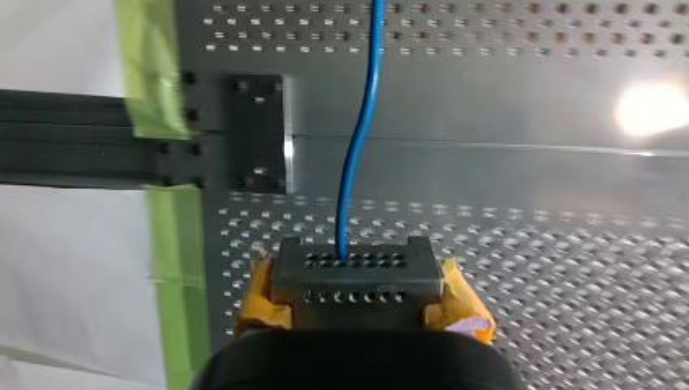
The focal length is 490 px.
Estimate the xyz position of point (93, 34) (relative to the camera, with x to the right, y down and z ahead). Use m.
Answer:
(-0.214, -0.147, 0.415)

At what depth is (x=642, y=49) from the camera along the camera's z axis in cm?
35.3

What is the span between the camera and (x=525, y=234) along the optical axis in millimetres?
402

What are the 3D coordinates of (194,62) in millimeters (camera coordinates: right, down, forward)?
(-127, -122, 409)

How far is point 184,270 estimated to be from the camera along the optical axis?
464 millimetres

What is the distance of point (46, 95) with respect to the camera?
0.438 m

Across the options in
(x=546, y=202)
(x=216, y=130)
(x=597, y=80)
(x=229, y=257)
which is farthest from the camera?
(x=229, y=257)

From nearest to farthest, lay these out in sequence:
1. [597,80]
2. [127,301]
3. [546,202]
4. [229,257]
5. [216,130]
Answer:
[597,80], [546,202], [216,130], [229,257], [127,301]

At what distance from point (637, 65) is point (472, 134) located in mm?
125

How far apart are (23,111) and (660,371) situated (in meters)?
0.605

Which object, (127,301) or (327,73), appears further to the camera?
(127,301)

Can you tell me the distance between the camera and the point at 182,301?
0.473 meters

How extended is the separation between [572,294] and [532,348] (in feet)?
0.194

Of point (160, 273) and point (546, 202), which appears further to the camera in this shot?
point (160, 273)

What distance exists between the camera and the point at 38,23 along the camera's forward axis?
0.422 m

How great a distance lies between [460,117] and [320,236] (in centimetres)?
15.5

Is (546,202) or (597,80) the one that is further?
(546,202)

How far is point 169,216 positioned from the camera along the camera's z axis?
17.77 inches

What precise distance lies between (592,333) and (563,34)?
0.243 metres

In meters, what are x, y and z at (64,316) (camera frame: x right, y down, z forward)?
(-0.289, 0.110, 0.502)

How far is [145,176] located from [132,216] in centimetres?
4.2

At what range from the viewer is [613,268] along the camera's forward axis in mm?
396

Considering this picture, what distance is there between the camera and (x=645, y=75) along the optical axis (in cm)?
35.7
